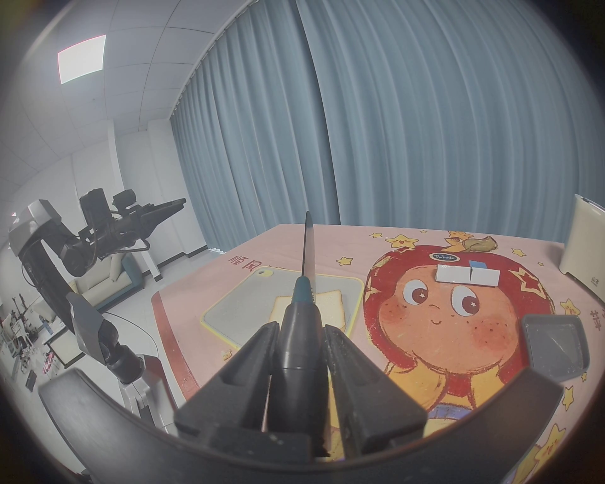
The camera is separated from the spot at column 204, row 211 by 254 cm.
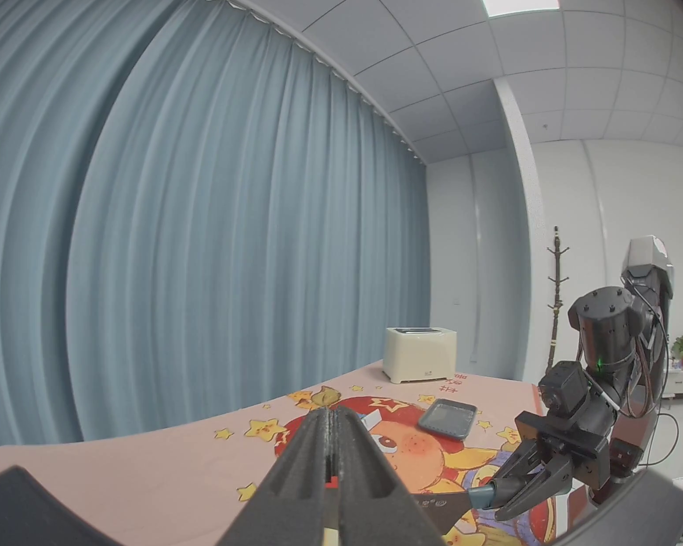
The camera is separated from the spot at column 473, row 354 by 249 cm.
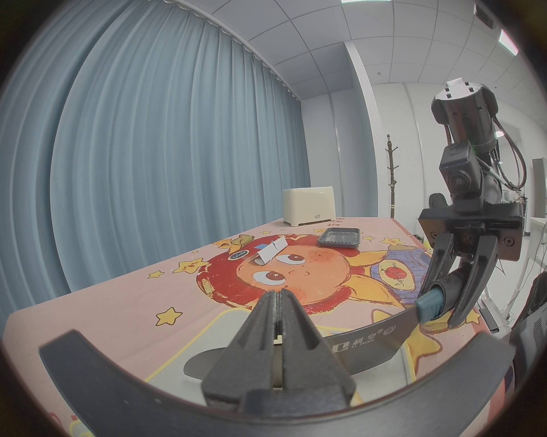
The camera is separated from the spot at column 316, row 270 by 25 cm.
